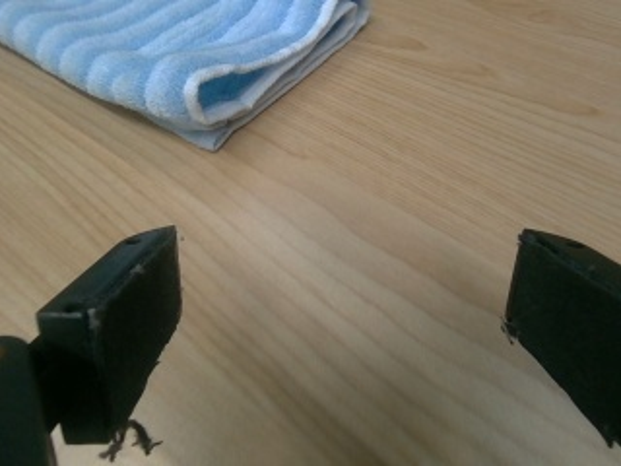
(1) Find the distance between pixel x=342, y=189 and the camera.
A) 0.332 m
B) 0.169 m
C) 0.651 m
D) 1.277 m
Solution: B
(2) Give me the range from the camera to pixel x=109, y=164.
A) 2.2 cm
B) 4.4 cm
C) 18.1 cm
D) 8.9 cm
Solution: C
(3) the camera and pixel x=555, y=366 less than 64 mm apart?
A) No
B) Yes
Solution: A
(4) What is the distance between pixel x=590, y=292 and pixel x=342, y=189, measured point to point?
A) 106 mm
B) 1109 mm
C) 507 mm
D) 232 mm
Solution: A
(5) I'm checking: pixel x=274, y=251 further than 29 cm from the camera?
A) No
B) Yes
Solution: A
